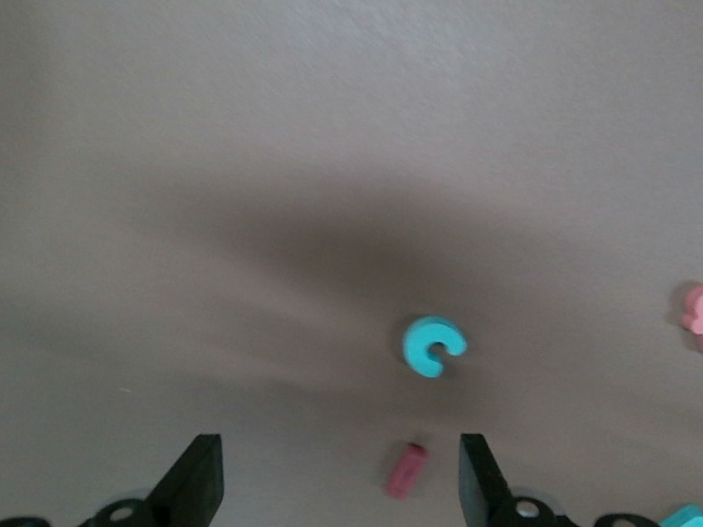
what depth is the point at column 548, row 19 at
Round it. 17 cm
What distance separates the point at column 322, row 380 from the camera? Round it. 22 cm
In this picture, how far from the camera is the point at column 410, row 183? Round it. 19 cm
